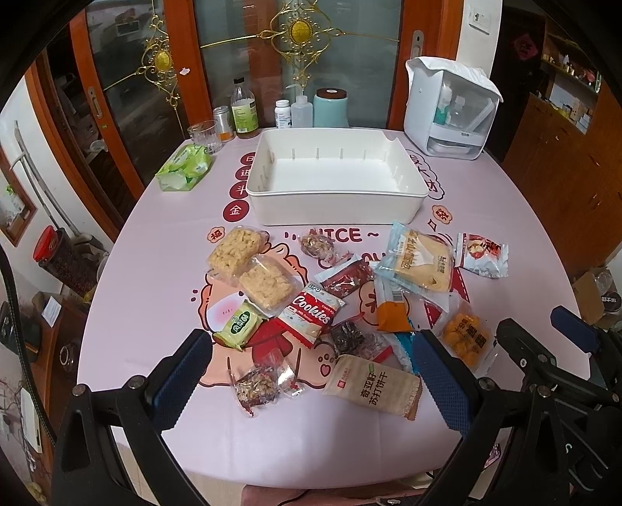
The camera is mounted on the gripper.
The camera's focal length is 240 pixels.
[request] Distance of pixel column 159, row 340 from camera < 10 cm? Yes or no?
[reply] No.
[request] Which is nearest the camera out of pixel column 310, row 93 and pixel column 392, row 322?
[reply] Pixel column 392, row 322.
[request] I wonder if pixel column 246, row 345 is further away from the camera than pixel column 125, row 246. Yes or no?
[reply] No.
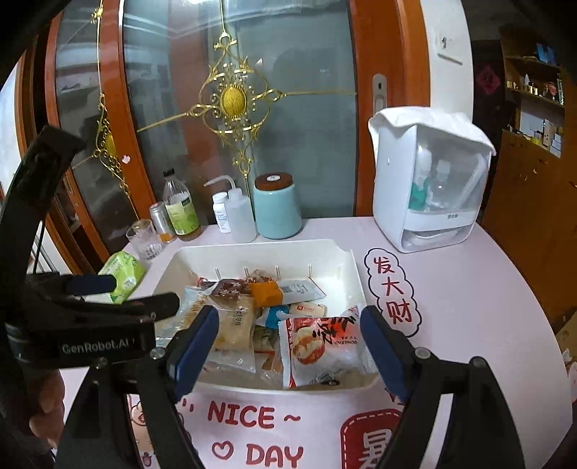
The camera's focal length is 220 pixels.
[request] Distance of pixel column 382, row 169 from camera < 80 cm? Yes or no?
[reply] Yes.
[request] Which is nearest the camera out of pixel column 230, row 208 and pixel column 429, row 199?
[reply] Pixel column 429, row 199.
[request] I wonder if pixel column 157, row 385 is further away from the camera than pixel column 413, row 95. Yes or no?
[reply] No.
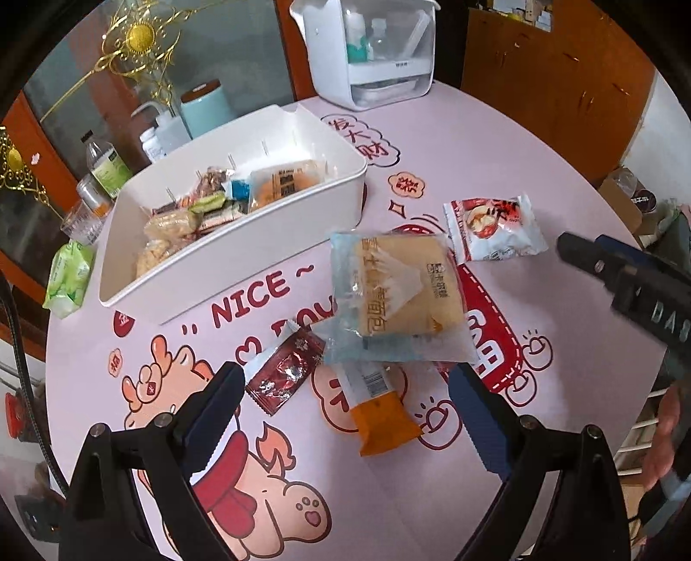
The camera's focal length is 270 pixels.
[request] Distance of pixel column 505, row 206 from camera < 60 cm? Yes or no?
[reply] Yes.
[request] Which is nearest the camera out of pixel column 451, row 234 and pixel column 336, row 302?
[reply] Pixel column 336, row 302.
[request] I wonder if pixel column 370, row 119 is further away from the camera than pixel column 345, row 353. Yes or no?
[reply] Yes.
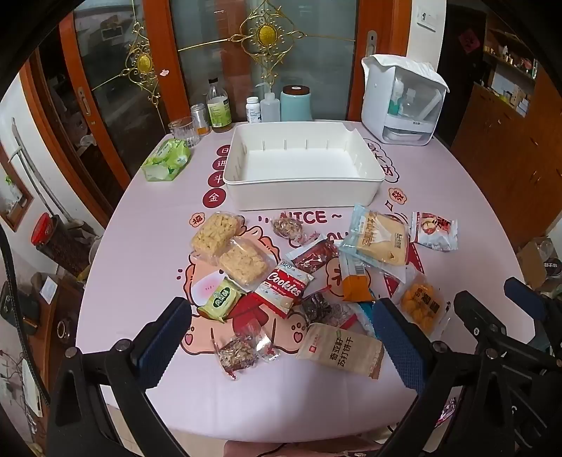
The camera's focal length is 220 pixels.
[request] Distance of pixel column 213, row 376 from camera < 20 cm? Yes or no?
[reply] No.
[request] Which is nearest the camera out of pixel column 409, row 118 and pixel column 311, row 293?
[reply] Pixel column 311, row 293.
[request] I wonder if pixel column 186, row 265 is further away from the camera than pixel column 155, row 182. Yes or no?
[reply] No.
